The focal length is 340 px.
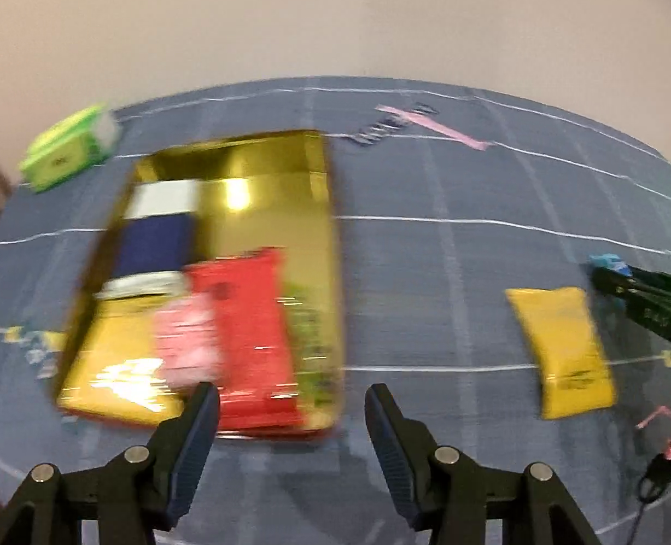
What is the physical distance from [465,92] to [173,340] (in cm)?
49.4

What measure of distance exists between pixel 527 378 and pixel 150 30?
2.073ft

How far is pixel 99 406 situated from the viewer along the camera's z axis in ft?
0.458

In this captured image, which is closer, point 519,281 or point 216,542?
point 216,542

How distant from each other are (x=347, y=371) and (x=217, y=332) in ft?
0.270

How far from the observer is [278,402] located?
0.510ft

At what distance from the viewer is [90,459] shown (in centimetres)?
15.7

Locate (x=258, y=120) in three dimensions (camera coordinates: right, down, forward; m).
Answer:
(-0.089, -0.188, 0.374)

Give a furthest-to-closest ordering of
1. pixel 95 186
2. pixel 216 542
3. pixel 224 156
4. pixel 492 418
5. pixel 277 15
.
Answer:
pixel 277 15, pixel 95 186, pixel 224 156, pixel 492 418, pixel 216 542

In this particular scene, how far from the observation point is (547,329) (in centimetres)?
19.9

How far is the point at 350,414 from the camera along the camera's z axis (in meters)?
0.185

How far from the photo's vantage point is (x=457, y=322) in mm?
219

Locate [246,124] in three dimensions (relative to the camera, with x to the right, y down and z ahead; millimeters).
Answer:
(-102, -183, 371)

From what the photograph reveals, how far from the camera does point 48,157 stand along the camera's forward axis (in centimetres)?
30.6

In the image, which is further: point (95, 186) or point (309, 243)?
point (95, 186)

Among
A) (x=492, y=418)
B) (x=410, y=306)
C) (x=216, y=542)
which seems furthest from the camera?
(x=410, y=306)

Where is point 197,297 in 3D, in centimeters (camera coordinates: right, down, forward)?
(-7.3, 1.3, 16.6)

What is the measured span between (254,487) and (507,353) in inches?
7.19

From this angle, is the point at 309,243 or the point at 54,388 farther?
the point at 309,243

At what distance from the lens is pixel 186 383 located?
14.0cm

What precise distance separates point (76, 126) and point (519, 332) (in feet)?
1.761

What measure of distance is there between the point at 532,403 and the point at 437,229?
6.02 inches

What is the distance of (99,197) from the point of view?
0.310m
